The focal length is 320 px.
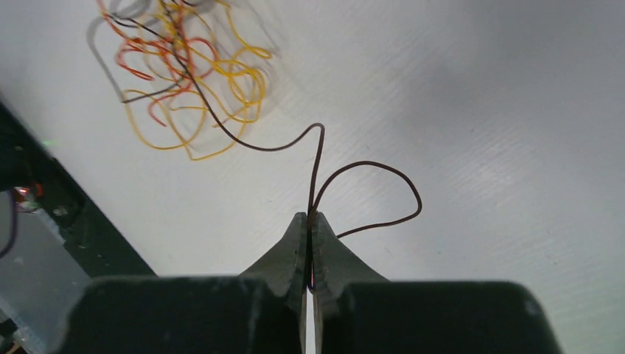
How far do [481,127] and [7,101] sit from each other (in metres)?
0.517

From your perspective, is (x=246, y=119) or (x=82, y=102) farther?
(x=82, y=102)

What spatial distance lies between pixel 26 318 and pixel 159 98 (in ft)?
2.040

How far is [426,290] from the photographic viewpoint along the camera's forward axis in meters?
0.032

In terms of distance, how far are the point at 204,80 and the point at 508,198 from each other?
0.811 feet

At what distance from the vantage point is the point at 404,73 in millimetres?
207

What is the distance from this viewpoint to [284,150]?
261mm

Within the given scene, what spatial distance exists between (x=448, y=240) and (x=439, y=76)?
0.385 ft

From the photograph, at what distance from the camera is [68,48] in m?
0.313

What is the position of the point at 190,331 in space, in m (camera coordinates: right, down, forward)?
(-0.012, 0.014, 0.030)

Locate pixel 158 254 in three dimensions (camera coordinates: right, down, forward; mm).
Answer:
(-183, 89, 375)

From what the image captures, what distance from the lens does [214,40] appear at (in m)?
0.250

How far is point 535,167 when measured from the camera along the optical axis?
19.7cm

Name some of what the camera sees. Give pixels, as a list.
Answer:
- dark brown cable (366, 163)

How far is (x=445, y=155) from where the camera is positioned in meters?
0.215

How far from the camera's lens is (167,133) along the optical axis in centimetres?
30.3

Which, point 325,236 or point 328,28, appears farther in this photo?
point 328,28

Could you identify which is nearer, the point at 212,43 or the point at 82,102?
the point at 212,43
